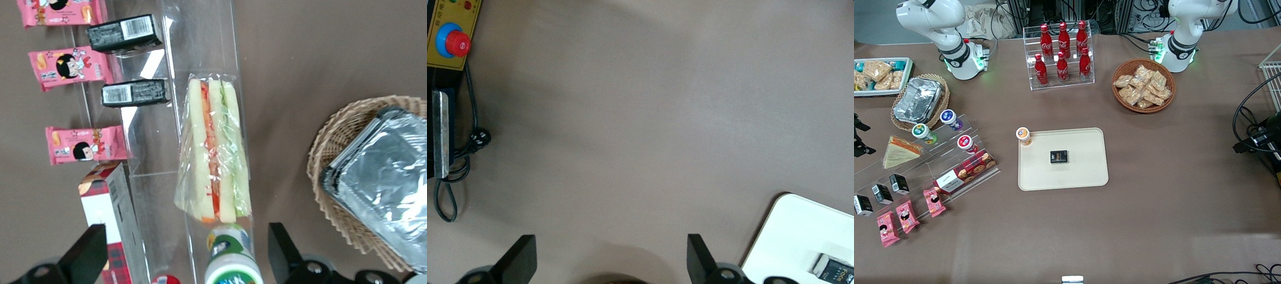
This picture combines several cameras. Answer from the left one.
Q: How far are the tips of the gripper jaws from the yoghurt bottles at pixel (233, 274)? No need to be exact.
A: roughly 13 centimetres
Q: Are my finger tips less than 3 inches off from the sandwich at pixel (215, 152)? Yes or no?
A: no
